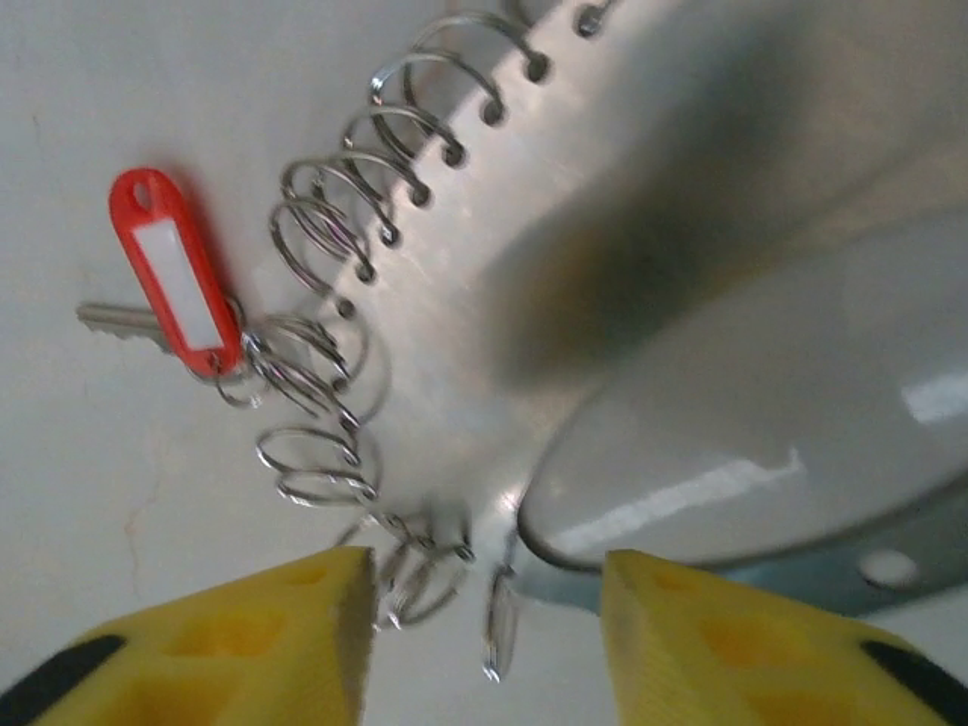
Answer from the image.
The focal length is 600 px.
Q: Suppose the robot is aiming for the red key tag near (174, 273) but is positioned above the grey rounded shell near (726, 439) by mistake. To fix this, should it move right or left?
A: Left.
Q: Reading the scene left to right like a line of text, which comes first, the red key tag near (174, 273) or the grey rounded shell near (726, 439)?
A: The red key tag.
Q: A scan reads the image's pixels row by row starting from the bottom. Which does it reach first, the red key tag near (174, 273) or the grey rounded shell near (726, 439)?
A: The grey rounded shell.
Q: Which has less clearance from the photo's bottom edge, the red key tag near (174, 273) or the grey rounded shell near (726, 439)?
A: The grey rounded shell.
